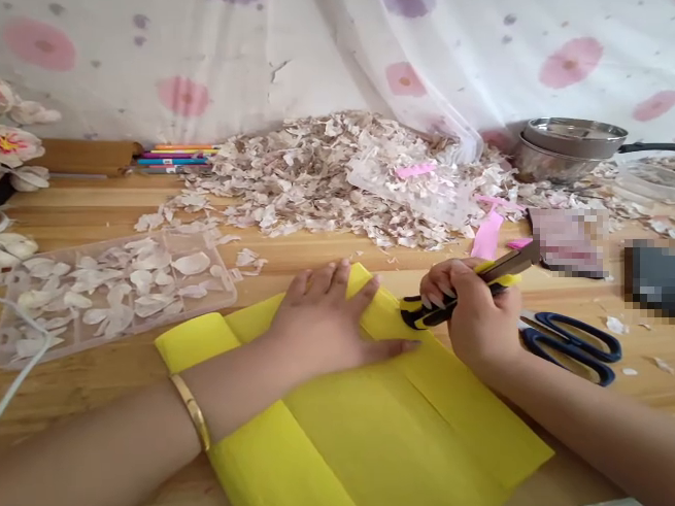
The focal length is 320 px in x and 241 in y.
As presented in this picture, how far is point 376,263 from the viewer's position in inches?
15.66

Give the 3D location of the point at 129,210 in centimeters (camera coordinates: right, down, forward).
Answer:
(-28.2, -7.8, 43.5)

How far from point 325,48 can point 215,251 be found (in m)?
0.409

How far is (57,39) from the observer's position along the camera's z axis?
1.212 feet

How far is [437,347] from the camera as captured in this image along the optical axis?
321mm

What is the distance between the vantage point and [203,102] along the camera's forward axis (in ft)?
1.533

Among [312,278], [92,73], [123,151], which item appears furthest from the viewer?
[123,151]

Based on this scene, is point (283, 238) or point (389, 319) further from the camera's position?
point (283, 238)

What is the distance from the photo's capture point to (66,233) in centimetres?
39.5

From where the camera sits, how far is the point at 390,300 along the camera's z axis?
1.168ft

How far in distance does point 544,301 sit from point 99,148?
68.8 centimetres

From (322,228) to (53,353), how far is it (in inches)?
11.89

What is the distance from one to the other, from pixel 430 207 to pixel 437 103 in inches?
8.97

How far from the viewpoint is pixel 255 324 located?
32.4 cm

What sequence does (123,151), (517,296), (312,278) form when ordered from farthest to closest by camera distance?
1. (123,151)
2. (312,278)
3. (517,296)

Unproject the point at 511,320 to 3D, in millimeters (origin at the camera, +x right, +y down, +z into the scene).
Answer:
(130, 65, 252)

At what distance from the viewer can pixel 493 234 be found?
1.514ft

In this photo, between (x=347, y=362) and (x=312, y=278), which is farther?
(x=312, y=278)

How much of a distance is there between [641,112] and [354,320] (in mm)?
791

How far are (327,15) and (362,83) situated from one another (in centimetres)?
12.3

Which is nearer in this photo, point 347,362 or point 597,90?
point 347,362

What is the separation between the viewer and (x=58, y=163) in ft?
1.550

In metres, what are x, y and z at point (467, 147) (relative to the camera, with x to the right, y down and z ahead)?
(0.230, -0.246, 0.537)
